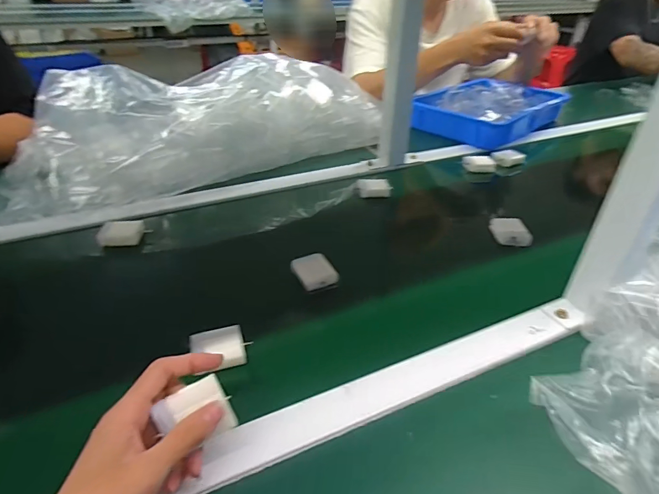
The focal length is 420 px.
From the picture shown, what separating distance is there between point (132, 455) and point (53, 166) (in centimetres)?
48.5

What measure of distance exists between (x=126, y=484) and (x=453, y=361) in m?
0.297

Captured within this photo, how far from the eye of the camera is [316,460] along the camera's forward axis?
0.349m

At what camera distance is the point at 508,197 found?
108.2 centimetres

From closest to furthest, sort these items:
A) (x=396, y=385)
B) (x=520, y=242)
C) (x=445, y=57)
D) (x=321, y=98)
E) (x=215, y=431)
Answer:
(x=215, y=431)
(x=396, y=385)
(x=520, y=242)
(x=321, y=98)
(x=445, y=57)

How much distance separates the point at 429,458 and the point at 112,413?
0.257 metres

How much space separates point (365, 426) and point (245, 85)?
60.5 centimetres

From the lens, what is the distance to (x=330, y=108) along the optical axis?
0.790 m

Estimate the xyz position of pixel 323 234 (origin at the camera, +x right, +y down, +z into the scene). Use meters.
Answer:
(-0.011, -0.026, 0.837)

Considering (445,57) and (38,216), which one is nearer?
(38,216)

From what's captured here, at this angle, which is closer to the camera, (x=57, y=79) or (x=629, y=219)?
(x=629, y=219)

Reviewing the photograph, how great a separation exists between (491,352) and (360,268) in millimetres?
428

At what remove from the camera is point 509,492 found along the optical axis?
356 mm

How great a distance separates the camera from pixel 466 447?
1.205 ft

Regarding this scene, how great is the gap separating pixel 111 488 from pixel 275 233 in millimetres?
571

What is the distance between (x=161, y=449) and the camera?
0.891 ft

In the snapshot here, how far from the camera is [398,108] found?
742 millimetres

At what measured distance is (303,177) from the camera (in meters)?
0.796

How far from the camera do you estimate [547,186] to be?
1.082 m

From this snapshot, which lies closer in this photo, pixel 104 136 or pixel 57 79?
pixel 57 79

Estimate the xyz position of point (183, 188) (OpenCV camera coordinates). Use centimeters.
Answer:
(-23.0, -9.3, 66.8)

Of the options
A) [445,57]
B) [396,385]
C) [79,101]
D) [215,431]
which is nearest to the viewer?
[215,431]

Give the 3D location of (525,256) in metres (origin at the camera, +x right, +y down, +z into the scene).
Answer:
(0.300, 0.014, 0.640)
